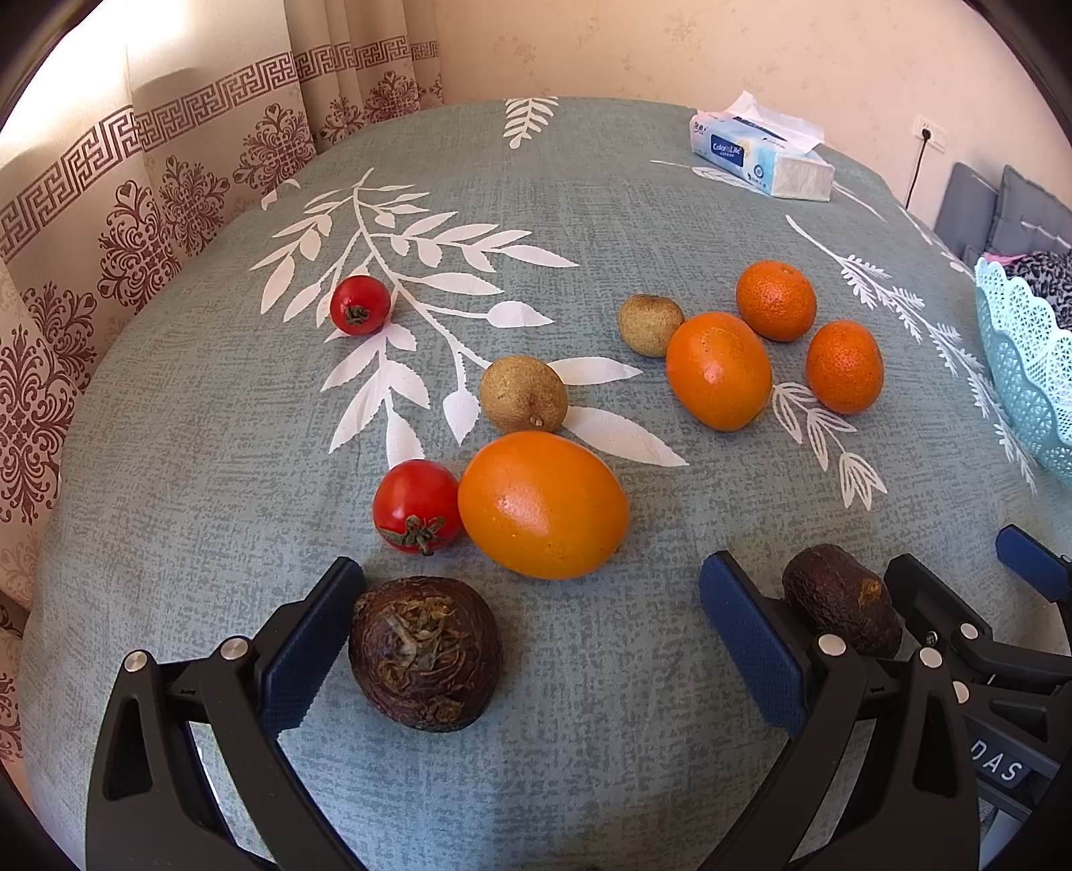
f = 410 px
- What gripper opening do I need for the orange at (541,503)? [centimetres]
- About 4.2cm.
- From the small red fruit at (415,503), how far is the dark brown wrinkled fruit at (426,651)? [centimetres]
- About 3.9cm.
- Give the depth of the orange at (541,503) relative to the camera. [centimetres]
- About 9.3cm.
